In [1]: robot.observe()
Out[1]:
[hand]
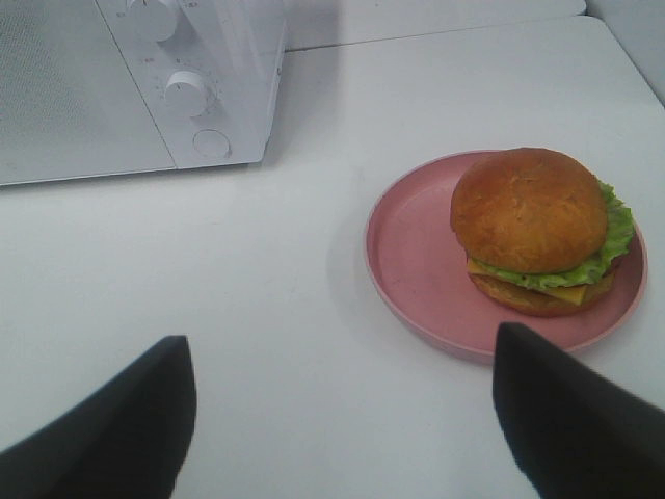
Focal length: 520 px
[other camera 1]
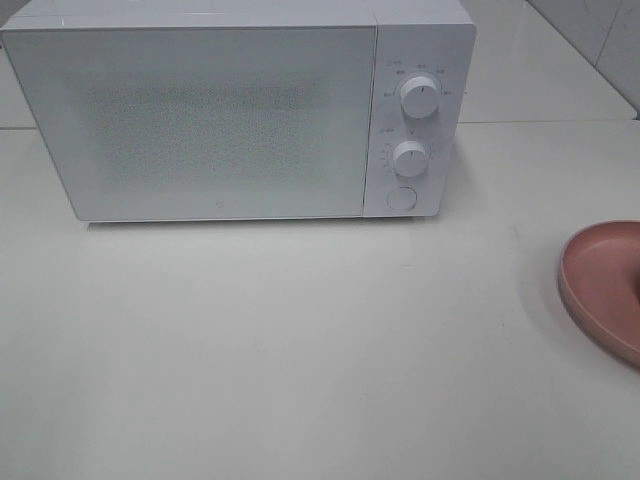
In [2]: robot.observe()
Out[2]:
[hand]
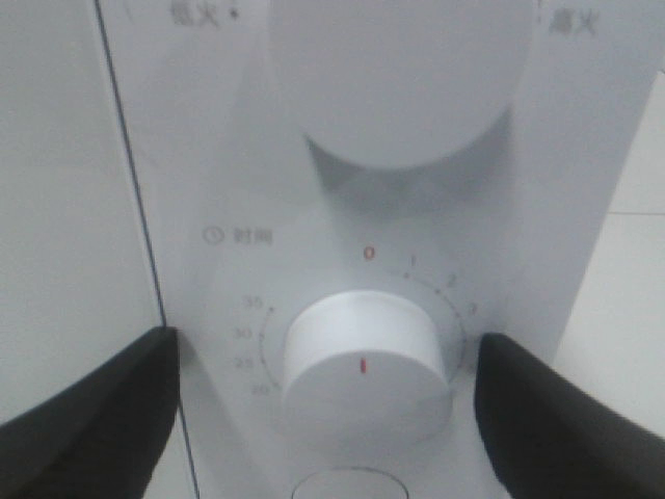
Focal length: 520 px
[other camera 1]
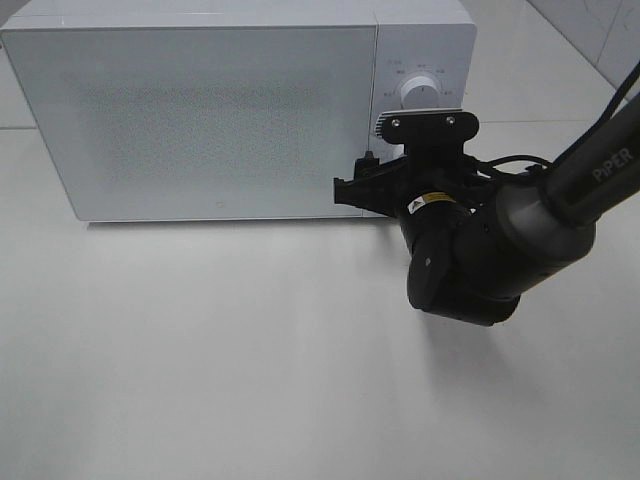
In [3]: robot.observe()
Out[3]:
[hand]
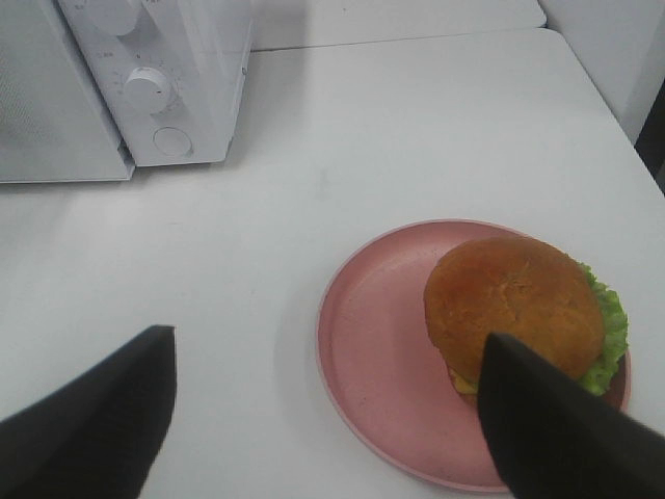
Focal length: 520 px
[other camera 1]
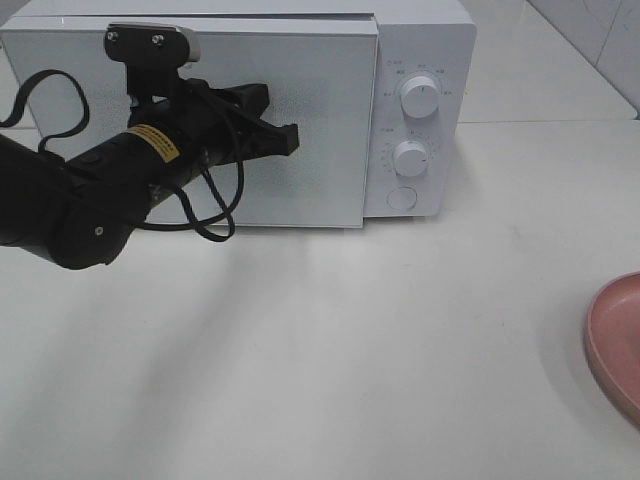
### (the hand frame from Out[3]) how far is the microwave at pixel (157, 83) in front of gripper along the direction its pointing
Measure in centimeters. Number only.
36.3

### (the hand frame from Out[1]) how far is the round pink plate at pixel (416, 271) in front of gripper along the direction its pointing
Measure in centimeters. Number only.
28.3

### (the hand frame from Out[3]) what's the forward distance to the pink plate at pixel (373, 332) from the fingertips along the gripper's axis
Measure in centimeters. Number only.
22.3

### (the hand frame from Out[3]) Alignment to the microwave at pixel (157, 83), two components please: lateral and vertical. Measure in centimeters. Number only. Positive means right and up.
[-14.2, 3.1]

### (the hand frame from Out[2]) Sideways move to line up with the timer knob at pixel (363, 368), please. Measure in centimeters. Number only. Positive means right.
0.6

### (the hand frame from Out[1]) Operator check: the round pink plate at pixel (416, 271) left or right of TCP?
right

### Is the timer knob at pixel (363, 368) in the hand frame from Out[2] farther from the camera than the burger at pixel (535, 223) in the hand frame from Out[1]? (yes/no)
No.

